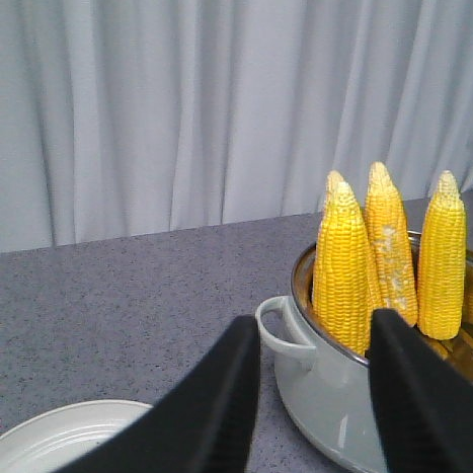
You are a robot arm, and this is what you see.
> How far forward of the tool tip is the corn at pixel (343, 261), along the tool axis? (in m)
roughly 0.280 m
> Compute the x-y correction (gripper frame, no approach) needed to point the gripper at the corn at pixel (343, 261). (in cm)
right: 3.2 cm / down: 11.7 cm
